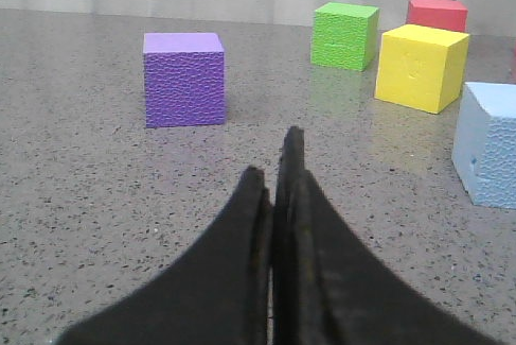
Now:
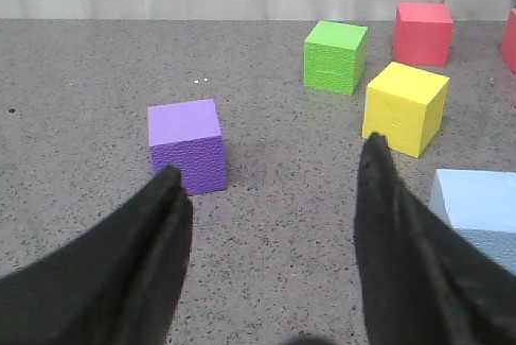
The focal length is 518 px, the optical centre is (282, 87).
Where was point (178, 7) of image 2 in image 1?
[182, 5]
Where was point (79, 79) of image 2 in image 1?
[73, 47]
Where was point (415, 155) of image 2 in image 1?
[434, 111]
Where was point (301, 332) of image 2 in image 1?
hidden
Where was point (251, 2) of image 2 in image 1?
[258, 4]
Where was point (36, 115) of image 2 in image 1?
[21, 66]
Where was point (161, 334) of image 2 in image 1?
on the gripper
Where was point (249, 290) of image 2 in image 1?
hidden
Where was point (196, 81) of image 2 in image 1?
hidden
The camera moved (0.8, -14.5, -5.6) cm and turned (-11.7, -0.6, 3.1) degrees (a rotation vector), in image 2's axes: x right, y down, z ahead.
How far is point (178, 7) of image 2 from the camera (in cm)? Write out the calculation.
Match in image 1: (182, 5)
Lens distortion: small
With the camera's turn undone = (182, 5) rotated by (11.7, 0.6, -3.1) degrees = (175, -102)
Disparity in y = -102 − 7 = -109 px
Pixels from centre = -102 − 87 = -189 px
Depth = (focal length × move down − pixels from centre × move ahead) ÷ disparity = (518 × (-14.5) − (-189) × (-5.6)) ÷ (-109) = (-7511 − 1058.4) ÷ (-109) = -8569.4 ÷ (-109) = 78.6 cm
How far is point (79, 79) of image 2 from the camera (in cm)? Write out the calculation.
Match in image 1: (73, 47)
Lens distortion: small
With the camera's turn undone = (73, 47) rotated by (11.7, 0.6, -3.1) degrees = (67, -50)
Disparity in y = -50 − 79 = -129 px
Pixels from centre = -50 − 87 = -137 px
Depth = (focal length × move down − pixels from centre × move ahead) ÷ disparity = (518 × (-14.5) − (-137) × (-5.6)) ÷ (-129) = (-7511 − 767.2) ÷ (-129) = -8278.2 ÷ (-129) = 64.2 cm
